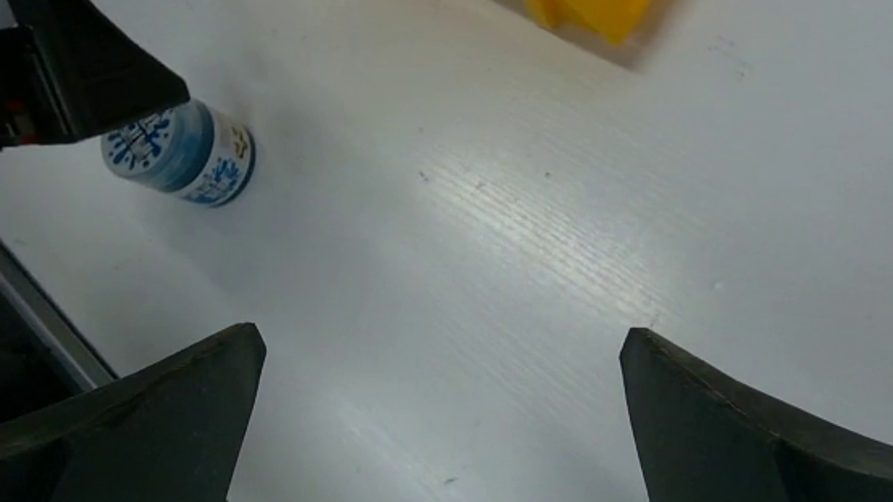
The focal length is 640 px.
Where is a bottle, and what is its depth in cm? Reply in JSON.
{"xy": [183, 152], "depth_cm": 38.0}
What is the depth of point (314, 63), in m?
0.431
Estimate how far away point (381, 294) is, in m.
0.383
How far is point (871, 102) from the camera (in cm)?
30.6
